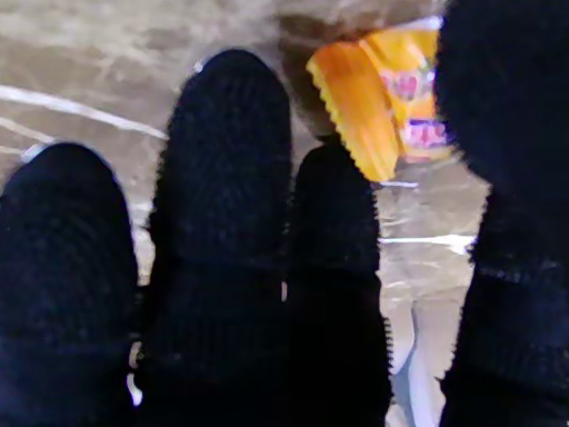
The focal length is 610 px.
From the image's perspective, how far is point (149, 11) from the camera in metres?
0.085

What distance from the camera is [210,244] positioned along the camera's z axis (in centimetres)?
8.7

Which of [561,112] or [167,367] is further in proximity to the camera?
[167,367]

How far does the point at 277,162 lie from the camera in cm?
8.9

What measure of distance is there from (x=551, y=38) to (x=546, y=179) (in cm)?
1.7

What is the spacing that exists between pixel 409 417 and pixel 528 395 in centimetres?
30.0

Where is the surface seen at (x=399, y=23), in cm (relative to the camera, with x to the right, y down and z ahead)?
(1.6, -2.7, 8.9)

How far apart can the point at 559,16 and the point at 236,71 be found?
4.3 cm

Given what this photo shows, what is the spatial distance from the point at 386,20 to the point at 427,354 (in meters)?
0.339

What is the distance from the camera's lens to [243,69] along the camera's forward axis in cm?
8.9

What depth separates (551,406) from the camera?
10.0cm

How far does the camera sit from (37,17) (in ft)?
0.280

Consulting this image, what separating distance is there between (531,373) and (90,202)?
75mm

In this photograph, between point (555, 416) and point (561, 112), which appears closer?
point (561, 112)

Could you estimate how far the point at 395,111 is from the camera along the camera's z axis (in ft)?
0.337

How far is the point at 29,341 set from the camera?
0.077 metres

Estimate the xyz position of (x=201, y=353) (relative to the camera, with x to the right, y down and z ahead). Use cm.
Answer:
(-1.2, 2.0, 8.6)

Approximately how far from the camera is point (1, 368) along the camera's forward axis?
8.1cm

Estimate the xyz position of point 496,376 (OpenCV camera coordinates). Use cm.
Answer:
(3.7, 2.8, 10.3)

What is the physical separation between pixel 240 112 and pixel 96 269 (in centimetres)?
3.0
